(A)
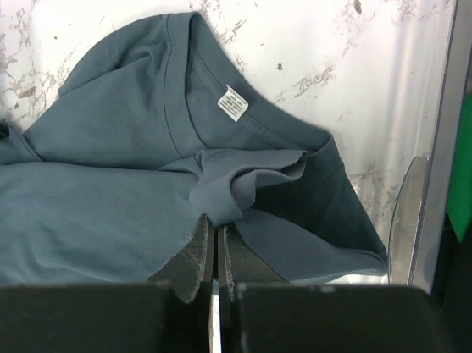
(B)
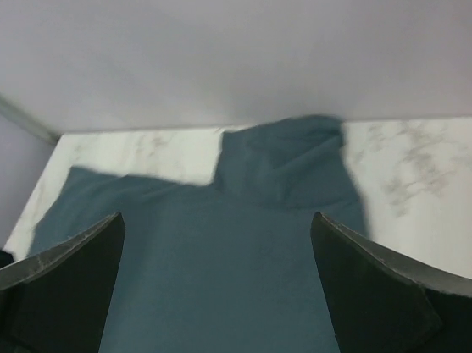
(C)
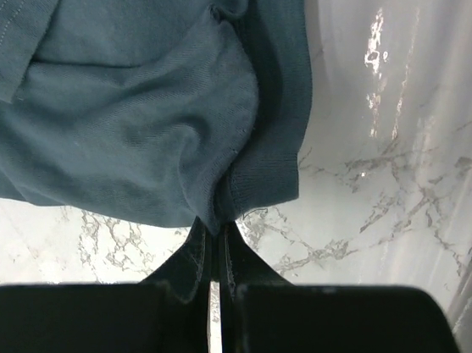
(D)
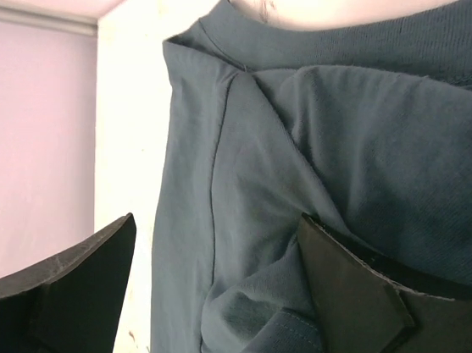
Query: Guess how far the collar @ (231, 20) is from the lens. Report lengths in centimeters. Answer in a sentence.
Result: The collar @ (231, 20) has a depth from the camera of 19.4 cm.
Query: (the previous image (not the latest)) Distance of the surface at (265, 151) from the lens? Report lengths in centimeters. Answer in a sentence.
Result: Looking through the camera, the surface at (265, 151) is about 13.9 cm away.
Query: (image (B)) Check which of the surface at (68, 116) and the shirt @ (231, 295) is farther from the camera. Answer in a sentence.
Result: Checking the surface at (68, 116) against the shirt @ (231, 295), the farther from the camera turns out to be the surface at (68, 116).
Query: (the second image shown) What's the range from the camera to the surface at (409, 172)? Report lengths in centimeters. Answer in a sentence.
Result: The camera's distance to the surface at (409, 172) comes out to 41.1 cm.
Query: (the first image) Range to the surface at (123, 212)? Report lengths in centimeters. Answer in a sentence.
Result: From the lens, the surface at (123, 212) is about 32.9 cm away.
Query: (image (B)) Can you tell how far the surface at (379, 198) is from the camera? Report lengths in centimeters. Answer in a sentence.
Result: The depth of the surface at (379, 198) is 41.1 cm.
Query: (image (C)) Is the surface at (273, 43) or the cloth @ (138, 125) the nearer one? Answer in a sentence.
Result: The surface at (273, 43) and the cloth @ (138, 125) differ in depth, and the closer of them is the surface at (273, 43).
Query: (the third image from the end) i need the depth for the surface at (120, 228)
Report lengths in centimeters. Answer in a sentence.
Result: Seen from the camera, the surface at (120, 228) lies at a depth of 14.3 cm.
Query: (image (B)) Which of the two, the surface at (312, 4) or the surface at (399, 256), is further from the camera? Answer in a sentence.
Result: Of the surface at (312, 4) and the surface at (399, 256), the one sitting further away is the surface at (312, 4).
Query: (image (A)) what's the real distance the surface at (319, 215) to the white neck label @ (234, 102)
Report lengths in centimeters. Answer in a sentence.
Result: Going straight from the surface at (319, 215) to the white neck label @ (234, 102) covers 12.7 cm.
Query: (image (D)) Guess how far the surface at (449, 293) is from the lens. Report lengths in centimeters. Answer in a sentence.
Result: The estimated depth of the surface at (449, 293) from the camera is 6.8 cm.
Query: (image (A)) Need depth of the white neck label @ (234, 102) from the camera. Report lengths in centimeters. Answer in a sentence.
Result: The camera is separated from the white neck label @ (234, 102) by 30.8 cm.
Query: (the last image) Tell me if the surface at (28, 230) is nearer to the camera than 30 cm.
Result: no
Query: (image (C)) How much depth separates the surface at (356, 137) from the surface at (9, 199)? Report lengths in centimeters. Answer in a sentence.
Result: The depth gap between the surface at (356, 137) and the farther surface at (9, 199) is 8.3 cm.
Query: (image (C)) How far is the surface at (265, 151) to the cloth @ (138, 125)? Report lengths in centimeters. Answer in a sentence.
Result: The straight-line distance between the surface at (265, 151) and the cloth @ (138, 125) is 6.1 cm.
